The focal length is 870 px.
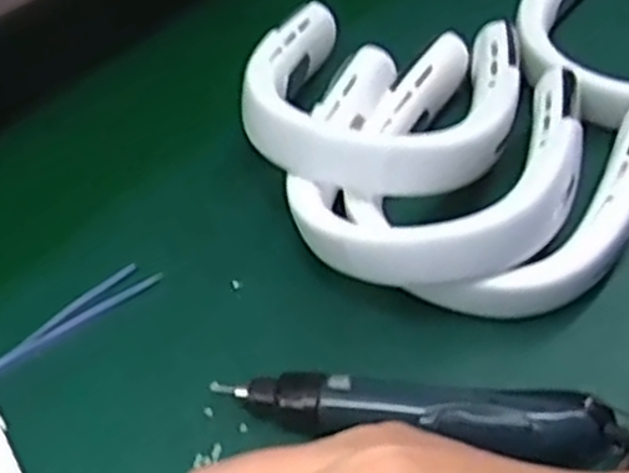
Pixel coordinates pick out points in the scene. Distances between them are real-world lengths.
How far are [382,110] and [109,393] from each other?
27.1 centimetres

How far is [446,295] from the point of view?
0.55 m

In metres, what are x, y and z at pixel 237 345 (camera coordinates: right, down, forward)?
(-0.051, 0.072, 0.575)

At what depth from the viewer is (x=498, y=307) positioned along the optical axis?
0.54 m

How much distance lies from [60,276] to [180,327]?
9.3 cm

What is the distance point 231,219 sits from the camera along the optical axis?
1.963 ft

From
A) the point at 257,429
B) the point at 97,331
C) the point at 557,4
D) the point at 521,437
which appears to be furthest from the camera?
the point at 557,4

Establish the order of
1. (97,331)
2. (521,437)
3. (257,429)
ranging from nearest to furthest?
(521,437)
(257,429)
(97,331)

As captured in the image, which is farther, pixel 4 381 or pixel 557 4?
pixel 557 4

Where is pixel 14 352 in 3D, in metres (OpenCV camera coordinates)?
(-0.195, 0.076, 0.570)

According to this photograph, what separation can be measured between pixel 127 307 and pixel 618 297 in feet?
1.08

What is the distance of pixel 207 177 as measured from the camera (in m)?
0.61

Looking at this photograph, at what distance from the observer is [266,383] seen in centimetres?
51.9

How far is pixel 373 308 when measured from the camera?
572 millimetres

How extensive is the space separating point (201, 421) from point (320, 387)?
8.4 cm

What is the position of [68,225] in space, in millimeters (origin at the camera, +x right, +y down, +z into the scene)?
(-173, -7, 621)

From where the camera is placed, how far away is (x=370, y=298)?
576 mm

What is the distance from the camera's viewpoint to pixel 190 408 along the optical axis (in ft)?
1.79

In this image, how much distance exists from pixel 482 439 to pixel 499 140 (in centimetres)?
21.3

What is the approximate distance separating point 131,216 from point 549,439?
32.0 centimetres

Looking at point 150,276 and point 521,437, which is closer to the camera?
point 521,437

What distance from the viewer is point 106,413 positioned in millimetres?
547

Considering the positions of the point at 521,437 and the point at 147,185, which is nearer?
the point at 521,437
